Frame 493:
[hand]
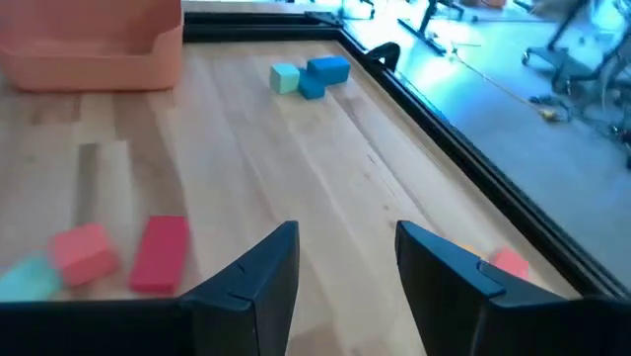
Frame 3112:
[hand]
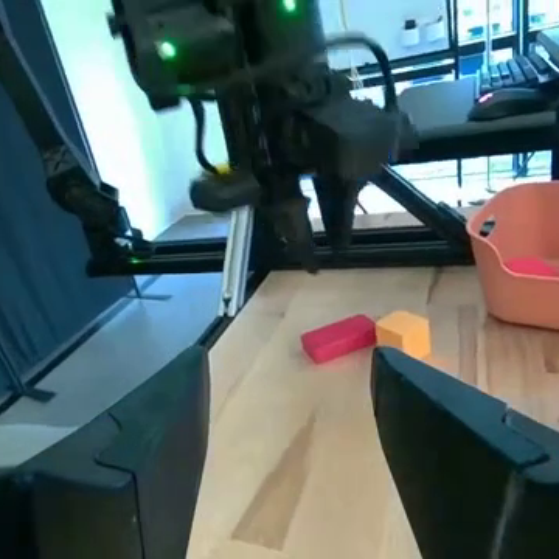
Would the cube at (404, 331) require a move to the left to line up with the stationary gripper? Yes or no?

Yes.

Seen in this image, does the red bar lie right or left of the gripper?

Right.

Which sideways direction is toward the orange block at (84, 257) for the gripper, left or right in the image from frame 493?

Left.

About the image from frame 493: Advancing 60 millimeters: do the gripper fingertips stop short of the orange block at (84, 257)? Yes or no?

Yes.

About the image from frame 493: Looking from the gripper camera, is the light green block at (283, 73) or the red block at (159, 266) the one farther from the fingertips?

The light green block.

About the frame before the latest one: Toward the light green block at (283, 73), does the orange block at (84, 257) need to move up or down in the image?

Up.

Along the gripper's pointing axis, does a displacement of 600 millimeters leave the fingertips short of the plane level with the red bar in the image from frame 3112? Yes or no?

No.

